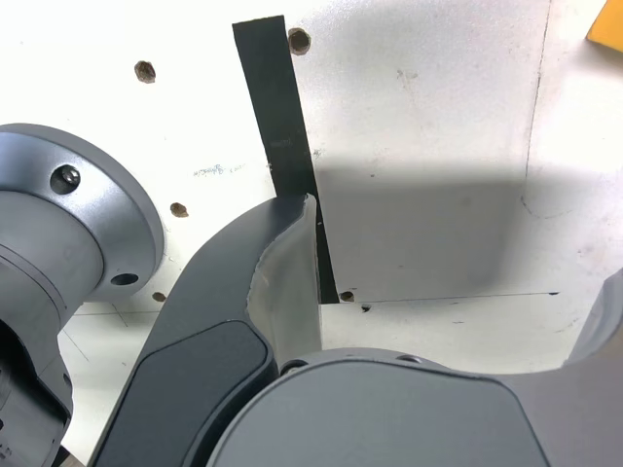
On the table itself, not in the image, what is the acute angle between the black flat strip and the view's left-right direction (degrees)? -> Approx. 79°
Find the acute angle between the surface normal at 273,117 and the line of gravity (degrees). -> Approx. 0°
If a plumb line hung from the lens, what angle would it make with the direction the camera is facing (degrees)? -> Approx. 37°
